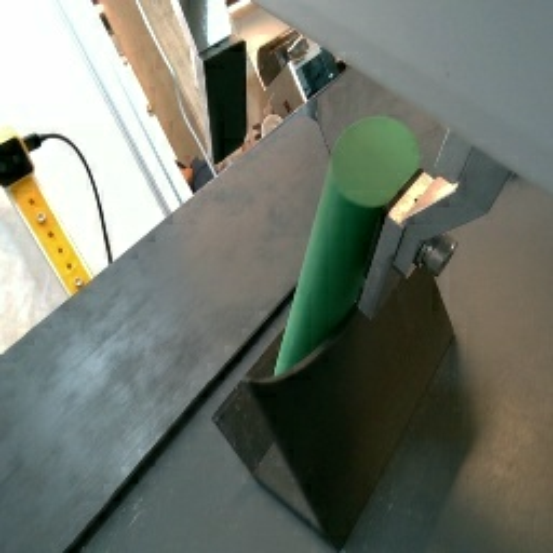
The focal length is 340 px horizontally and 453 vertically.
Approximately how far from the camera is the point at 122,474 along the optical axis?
1.029 ft

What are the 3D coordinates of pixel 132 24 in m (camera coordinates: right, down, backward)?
(-1.122, -1.560, -2.740)

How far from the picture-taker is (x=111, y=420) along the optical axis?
339 millimetres

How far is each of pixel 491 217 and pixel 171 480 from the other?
0.31 m

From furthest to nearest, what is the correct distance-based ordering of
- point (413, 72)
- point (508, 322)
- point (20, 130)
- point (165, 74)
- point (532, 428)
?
point (165, 74), point (20, 130), point (508, 322), point (532, 428), point (413, 72)

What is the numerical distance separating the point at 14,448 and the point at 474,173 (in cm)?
41.3

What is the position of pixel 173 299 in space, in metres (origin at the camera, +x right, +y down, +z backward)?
(-0.117, 0.019, -0.412)

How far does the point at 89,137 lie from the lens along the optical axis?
0.52 m

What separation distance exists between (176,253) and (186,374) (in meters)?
0.14

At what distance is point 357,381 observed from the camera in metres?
0.16

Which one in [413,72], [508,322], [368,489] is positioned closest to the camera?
[413,72]

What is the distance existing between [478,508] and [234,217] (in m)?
0.40

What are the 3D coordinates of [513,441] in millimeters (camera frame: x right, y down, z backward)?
(101, 51, -139)

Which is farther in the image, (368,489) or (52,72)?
(52,72)

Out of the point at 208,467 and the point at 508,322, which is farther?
the point at 208,467

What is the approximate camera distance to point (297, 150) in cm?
55.7

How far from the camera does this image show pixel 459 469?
0.14 meters

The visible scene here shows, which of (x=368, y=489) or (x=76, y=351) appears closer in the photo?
(x=368, y=489)

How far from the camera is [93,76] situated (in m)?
0.52

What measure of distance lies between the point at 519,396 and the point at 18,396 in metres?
0.43

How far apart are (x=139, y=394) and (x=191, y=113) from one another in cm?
267.6

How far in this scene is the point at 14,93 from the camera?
48.2 centimetres

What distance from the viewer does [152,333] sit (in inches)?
15.27
